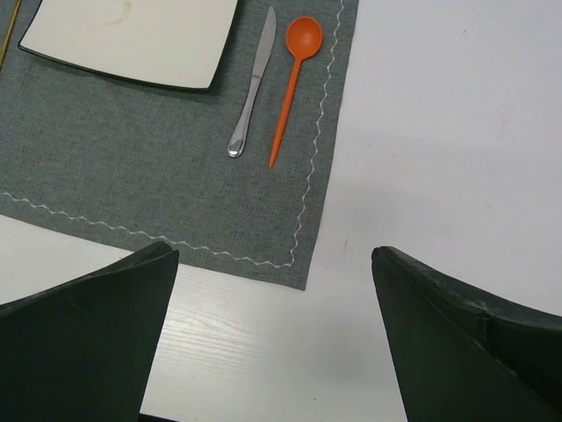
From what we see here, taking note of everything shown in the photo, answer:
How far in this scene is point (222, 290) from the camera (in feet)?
1.174

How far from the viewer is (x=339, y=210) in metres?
0.374

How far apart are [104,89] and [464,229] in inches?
16.92

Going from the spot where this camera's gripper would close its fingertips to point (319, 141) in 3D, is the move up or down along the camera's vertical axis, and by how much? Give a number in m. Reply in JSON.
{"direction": "up", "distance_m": 0.092}

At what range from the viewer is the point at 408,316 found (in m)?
0.110

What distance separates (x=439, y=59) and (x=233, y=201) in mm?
295

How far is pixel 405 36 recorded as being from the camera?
40.7 centimetres

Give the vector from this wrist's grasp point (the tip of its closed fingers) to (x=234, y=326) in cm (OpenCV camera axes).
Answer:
(-4.3, 10.3, 20.4)

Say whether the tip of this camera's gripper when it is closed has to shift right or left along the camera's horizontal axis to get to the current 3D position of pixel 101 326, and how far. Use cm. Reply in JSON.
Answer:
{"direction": "left", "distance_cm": 4.3}

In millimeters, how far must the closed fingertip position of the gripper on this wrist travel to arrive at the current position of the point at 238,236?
220

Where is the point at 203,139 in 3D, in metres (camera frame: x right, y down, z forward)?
(-0.083, -0.076, 0.380)

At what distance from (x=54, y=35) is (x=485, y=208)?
0.512m

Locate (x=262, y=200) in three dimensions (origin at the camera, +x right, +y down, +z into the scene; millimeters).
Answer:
(-18, -9, 372)

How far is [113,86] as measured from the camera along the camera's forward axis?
38.6 cm

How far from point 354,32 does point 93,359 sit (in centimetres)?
42.6

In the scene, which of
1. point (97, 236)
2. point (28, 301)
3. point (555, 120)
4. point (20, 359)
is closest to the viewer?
point (20, 359)

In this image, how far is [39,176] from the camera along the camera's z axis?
1.209 feet

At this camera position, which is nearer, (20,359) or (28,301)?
(20,359)

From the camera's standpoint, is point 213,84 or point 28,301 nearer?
point 28,301

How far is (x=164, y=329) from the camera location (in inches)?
13.80

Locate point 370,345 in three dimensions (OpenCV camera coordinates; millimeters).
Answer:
(95, 141, 355)

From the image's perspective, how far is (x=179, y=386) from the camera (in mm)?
343

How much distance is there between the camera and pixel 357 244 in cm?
37.0

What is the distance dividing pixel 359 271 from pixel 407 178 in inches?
4.60

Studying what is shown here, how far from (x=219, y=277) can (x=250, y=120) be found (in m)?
0.174

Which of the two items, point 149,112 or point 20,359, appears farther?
point 149,112

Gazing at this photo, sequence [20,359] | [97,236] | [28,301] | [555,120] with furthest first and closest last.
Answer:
[555,120], [97,236], [28,301], [20,359]
